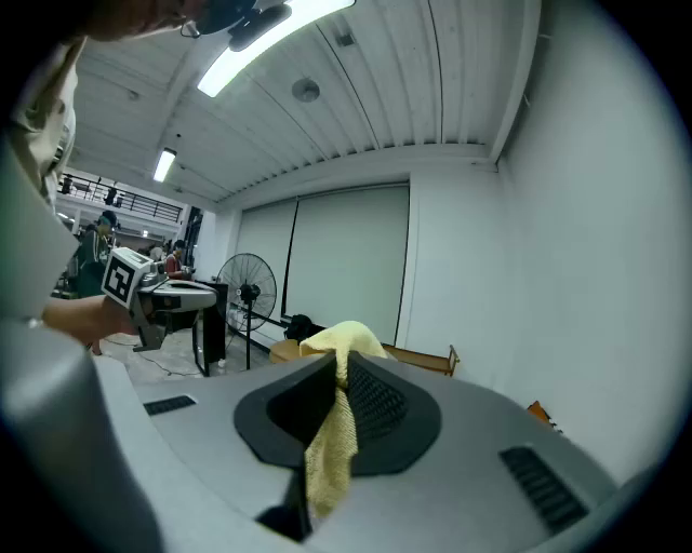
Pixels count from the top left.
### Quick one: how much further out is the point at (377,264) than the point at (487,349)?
0.77 m

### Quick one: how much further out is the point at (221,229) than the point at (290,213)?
0.78 m

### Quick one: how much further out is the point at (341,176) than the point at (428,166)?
0.41 m

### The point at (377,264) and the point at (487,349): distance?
1.45 m

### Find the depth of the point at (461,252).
1.37 m

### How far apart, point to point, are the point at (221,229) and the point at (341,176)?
3.42 m

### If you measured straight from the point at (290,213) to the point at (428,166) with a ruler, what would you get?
2.22 m

